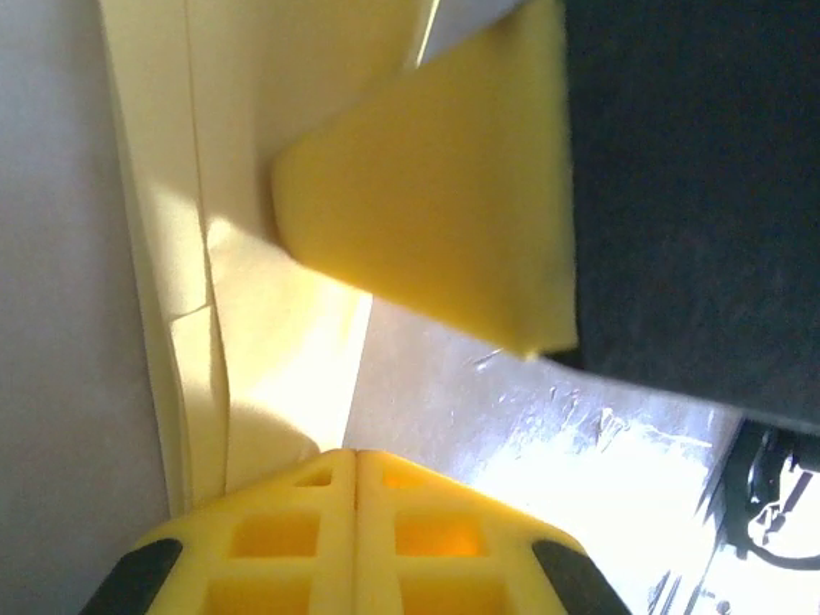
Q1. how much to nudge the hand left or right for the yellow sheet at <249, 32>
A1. The lateral offset of the yellow sheet at <249, 32> from the gripper fingertips is 1.4 centimetres to the left.

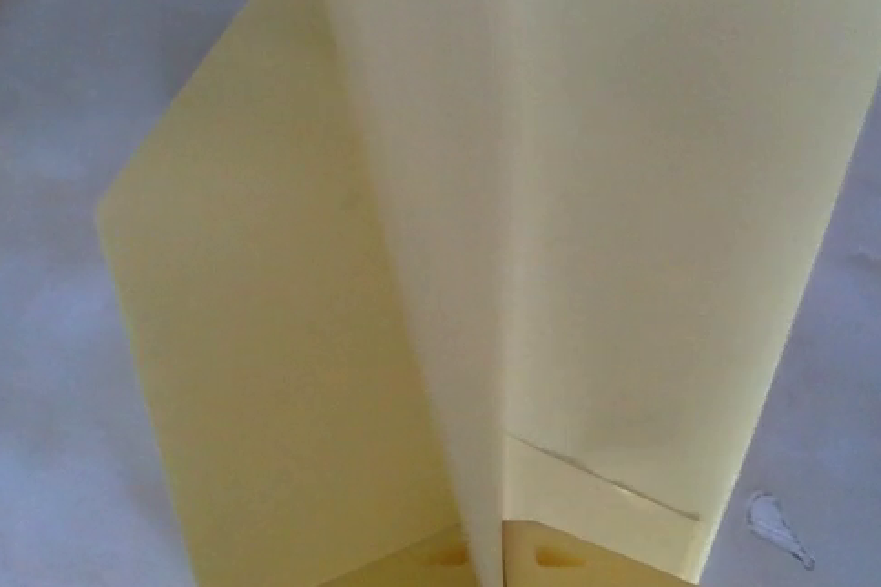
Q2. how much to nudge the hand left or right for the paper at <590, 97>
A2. The lateral offset of the paper at <590, 97> from the gripper fingertips is 1.5 centimetres to the right.

